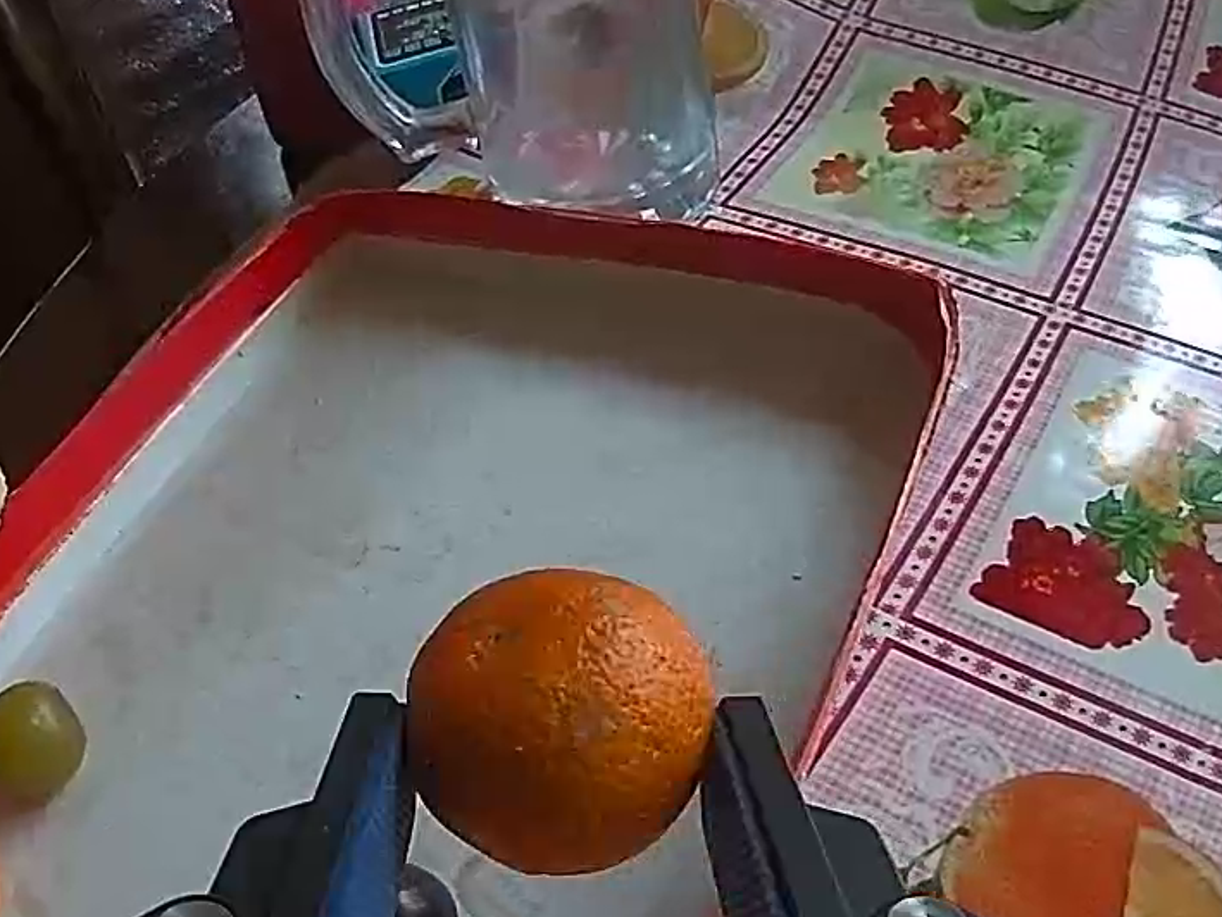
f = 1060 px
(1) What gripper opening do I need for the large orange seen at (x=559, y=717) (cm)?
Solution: approximately 3.2 centimetres
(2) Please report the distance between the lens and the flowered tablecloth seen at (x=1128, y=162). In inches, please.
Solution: approximately 12.4 inches
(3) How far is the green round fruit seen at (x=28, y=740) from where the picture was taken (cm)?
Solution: approximately 21.1 centimetres
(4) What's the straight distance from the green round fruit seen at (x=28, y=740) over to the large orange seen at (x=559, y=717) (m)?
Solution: approximately 0.164 metres
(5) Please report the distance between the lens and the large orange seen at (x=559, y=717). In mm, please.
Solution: approximately 104 millimetres
